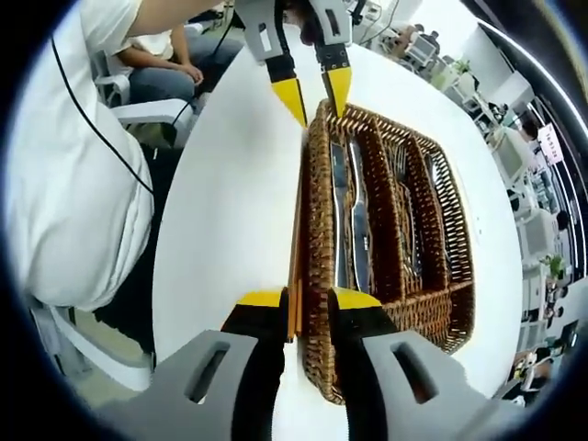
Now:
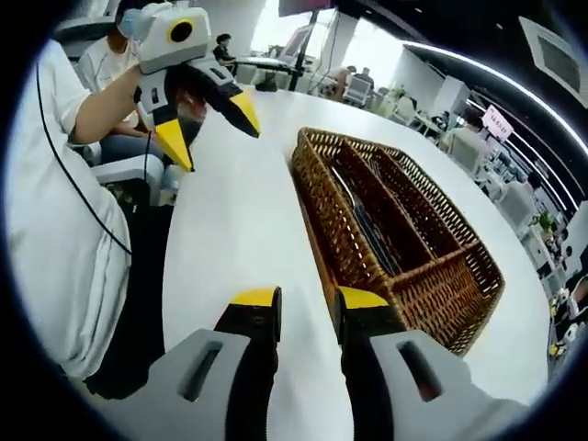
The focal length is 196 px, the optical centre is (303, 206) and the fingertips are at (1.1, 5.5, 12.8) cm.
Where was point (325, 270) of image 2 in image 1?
[294, 280]
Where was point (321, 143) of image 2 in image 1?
[346, 117]
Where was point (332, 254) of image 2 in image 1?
[308, 257]
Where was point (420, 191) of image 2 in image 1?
[439, 200]
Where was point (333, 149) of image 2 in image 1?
[360, 125]
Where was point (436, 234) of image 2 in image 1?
[432, 260]
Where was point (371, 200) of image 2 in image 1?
[377, 202]
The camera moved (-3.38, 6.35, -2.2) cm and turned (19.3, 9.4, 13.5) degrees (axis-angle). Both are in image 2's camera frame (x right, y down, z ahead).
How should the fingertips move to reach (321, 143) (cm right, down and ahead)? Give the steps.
Same point in image 1: (346, 117)
Lens distortion: too large to triangulate
Depth ≈ 31.3 cm
Right of the camera ≈ 2.9 cm
Down from the camera ≈ -10.5 cm
Offset = (right, down, depth) - fingertips = (2.9, -10.5, 31.3) - (1.1, 5.5, 12.8) = (1.8, -16.0, 18.5) cm
Between the fingers? no
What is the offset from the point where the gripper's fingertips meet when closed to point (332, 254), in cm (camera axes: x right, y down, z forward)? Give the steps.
Same point in image 1: (308, 257)
Lens distortion: small
Corrected for the turn = (308, 257) rotated by (-19.3, -9.4, -13.5) degrees = (296, 338)
Shift in y = 338 - 254 = 84 px
Pixels from centre = 338 - 206 = 132 px
Depth = (focal length · move down - pixels from centre · move ahead) / shift = (196 · 6.35 - 132 · (-2.2)) / 84 = (1244.6 - (-290.4)) / 84 = 1535 / 84 = 18.3 cm
Right of the camera = (x - centre x) · depth / focal length = (332 - 303) · 18.3 / 196 = 2.7 cm
Down from the camera = (y - centre y) · depth / focal length = (254 - 206) · 18.3 / 196 = 4.5 cm
Offset = (right, down, depth) - fingertips = (2.7, 4.5, 18.3) - (1.1, 5.5, 12.8) = (1.6, -1.0, 5.5) cm
Between the fingers? no
